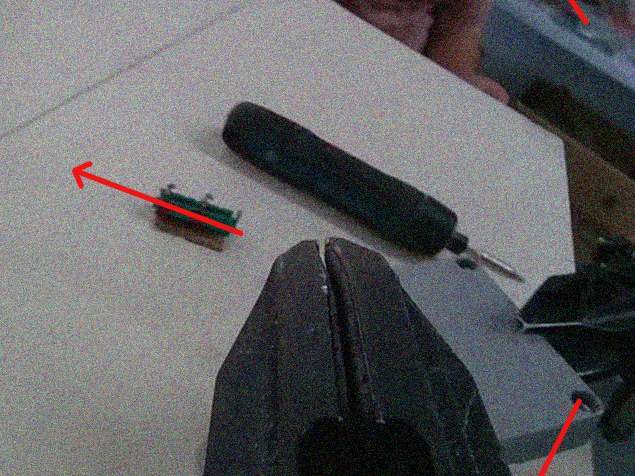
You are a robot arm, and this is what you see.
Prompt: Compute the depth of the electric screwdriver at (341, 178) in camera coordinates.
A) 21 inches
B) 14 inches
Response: B) 14 inches

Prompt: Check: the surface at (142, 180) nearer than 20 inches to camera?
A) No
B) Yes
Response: B) Yes

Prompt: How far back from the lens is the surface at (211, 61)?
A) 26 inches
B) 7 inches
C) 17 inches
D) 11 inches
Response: C) 17 inches

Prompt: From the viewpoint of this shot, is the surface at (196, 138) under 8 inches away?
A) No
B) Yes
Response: A) No

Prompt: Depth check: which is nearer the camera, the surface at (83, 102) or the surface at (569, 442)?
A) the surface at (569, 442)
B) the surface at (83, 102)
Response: A) the surface at (569, 442)

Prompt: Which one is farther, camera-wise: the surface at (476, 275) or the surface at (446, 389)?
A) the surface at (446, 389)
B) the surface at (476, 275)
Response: B) the surface at (476, 275)

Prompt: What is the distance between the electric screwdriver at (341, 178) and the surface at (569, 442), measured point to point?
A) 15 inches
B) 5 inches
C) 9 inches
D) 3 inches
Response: C) 9 inches

